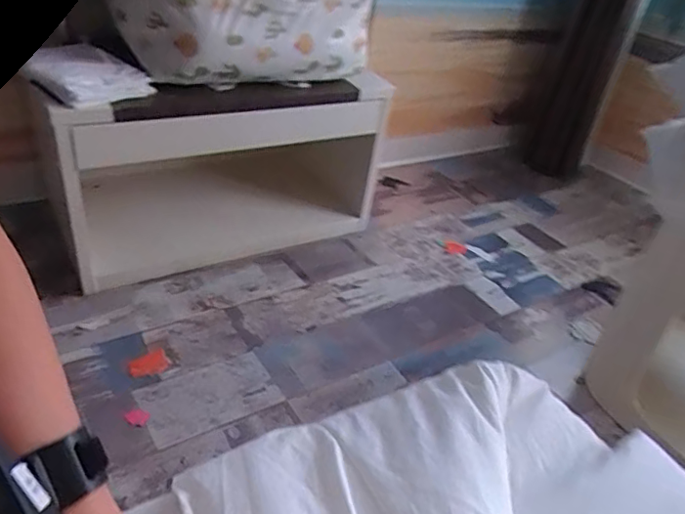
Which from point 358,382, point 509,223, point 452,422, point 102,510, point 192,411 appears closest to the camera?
point 102,510

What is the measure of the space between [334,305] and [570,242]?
991mm

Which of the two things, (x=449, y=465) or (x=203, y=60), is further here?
(x=203, y=60)

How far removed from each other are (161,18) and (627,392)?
1.347m

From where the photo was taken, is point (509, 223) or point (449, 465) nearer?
point (449, 465)

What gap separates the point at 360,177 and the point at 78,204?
31.28 inches

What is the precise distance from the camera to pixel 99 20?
1.399 metres

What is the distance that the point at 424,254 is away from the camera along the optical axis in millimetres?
1718

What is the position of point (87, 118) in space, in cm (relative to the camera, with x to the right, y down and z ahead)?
(-53.4, -29.0, 115.5)

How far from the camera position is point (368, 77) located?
1530mm

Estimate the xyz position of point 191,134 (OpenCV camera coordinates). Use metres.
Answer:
(-0.376, -0.304, 1.367)

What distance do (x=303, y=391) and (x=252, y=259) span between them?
0.528 meters

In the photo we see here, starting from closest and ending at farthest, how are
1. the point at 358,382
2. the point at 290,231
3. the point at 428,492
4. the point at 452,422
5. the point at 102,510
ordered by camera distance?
1. the point at 102,510
2. the point at 428,492
3. the point at 452,422
4. the point at 358,382
5. the point at 290,231

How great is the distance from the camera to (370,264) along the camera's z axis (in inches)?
65.63

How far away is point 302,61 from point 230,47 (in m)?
0.177

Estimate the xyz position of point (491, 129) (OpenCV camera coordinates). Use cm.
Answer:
(61.2, -52.5, 227.2)

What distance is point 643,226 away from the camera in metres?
1.898

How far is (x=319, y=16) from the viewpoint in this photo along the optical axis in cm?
131.4

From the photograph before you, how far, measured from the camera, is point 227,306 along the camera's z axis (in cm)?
143.2

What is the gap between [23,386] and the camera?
31.2 cm

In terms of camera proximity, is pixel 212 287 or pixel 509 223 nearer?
pixel 212 287

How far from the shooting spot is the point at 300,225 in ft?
5.529

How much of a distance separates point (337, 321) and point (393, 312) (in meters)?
0.155
